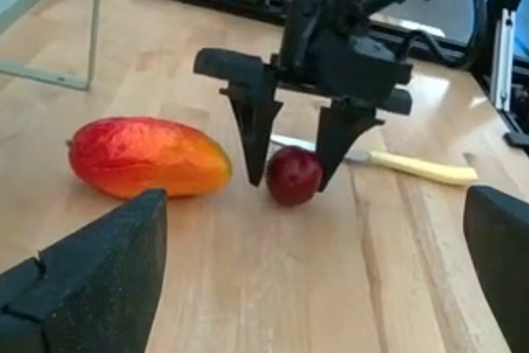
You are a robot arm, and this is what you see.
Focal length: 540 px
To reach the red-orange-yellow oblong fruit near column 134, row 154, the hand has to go left.
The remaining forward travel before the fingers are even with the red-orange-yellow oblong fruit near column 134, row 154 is 0.247 m.
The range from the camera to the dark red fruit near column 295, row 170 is 0.419 m.
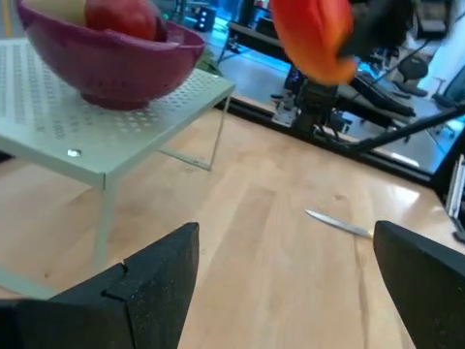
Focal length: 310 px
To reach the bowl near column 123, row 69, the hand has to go left.
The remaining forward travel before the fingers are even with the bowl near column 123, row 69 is 0.143 m.
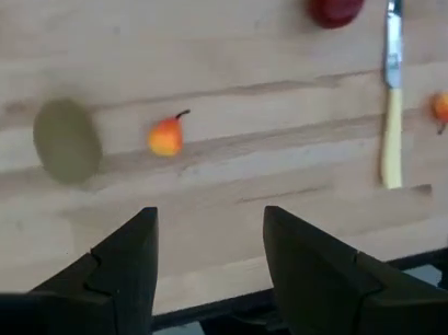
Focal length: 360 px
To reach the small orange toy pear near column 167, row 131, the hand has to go left.
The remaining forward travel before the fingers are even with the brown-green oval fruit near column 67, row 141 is 0.165 m.
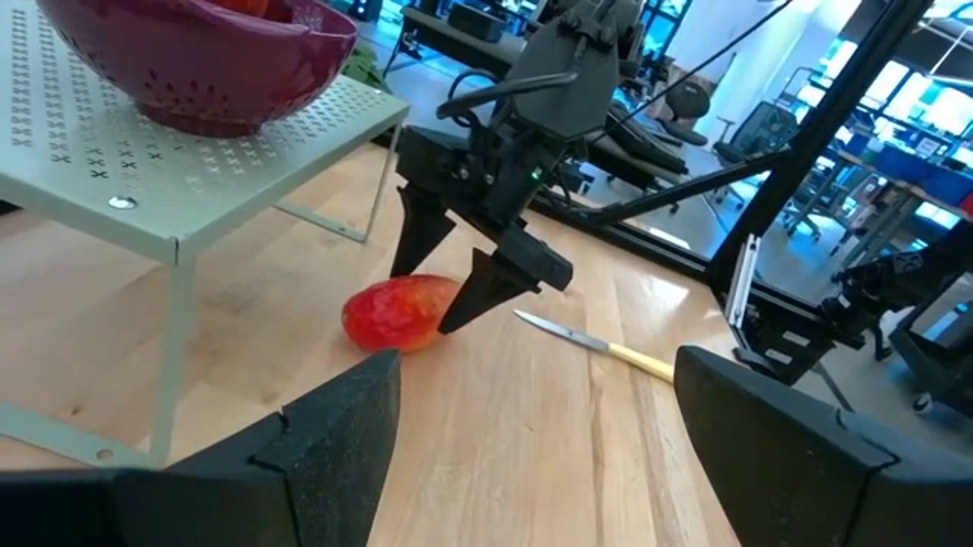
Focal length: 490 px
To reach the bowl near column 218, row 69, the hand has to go left.
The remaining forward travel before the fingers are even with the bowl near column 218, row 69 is 0.137 m.
